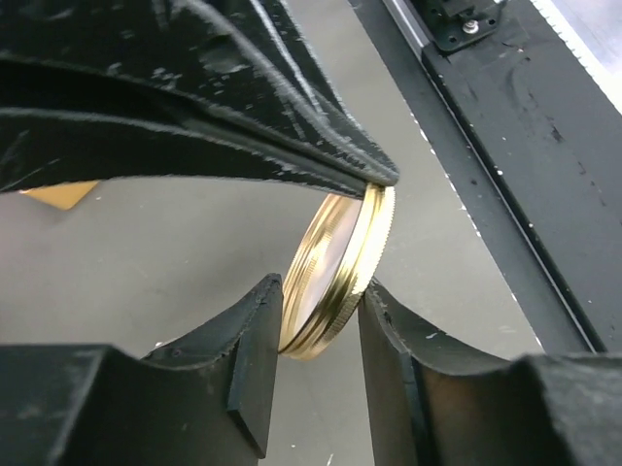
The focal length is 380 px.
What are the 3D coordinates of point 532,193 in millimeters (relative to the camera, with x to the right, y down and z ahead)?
(184, -34, 321)

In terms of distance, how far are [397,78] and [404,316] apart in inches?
13.37

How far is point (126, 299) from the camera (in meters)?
0.359

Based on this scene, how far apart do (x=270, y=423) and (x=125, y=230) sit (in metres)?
0.231

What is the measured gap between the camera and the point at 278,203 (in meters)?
0.360

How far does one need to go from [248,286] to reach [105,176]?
26.6 centimetres

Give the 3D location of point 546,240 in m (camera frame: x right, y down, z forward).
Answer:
(0.190, 0.005, 0.310)

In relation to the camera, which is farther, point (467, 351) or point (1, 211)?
point (1, 211)

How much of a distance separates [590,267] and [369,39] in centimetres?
29.6

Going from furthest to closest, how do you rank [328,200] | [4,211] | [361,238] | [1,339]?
[4,211], [1,339], [328,200], [361,238]

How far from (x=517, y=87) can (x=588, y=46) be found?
0.076 meters

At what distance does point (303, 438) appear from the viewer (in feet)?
0.994

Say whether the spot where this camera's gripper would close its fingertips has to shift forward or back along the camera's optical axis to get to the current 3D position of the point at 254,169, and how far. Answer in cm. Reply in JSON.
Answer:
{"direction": "back", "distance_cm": 4.4}

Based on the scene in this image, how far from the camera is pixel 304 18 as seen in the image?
41.2 cm

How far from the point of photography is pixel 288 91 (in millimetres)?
93

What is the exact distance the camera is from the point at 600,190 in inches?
12.21

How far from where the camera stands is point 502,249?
321 mm

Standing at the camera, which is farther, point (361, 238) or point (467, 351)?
point (361, 238)

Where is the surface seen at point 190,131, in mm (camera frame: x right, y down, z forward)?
(-29, -24, 89)

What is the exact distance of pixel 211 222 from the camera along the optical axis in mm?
365

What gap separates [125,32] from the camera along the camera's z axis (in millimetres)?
64

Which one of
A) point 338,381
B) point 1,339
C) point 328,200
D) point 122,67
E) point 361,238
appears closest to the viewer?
point 122,67

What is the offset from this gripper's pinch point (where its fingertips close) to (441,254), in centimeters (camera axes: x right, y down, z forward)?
(10.6, -0.1, 17.5)

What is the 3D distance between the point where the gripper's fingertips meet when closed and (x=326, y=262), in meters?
0.030

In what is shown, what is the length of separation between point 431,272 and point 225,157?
259mm

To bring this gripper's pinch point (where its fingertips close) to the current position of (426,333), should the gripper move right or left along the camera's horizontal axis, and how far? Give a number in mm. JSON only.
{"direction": "right", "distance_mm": 25}

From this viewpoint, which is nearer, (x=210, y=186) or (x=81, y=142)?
(x=81, y=142)
